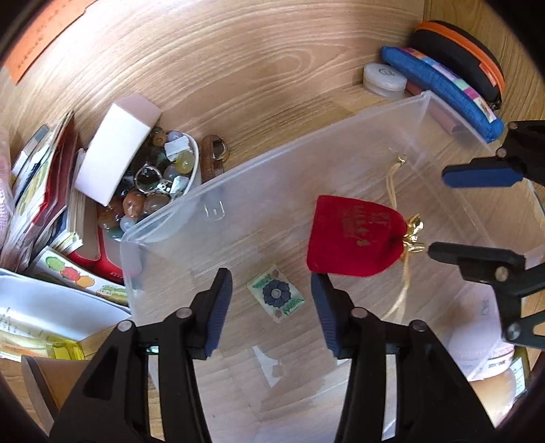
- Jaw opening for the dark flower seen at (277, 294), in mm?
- roughly 20 mm
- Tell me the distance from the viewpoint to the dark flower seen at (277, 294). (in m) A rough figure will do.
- 0.13 m or so.
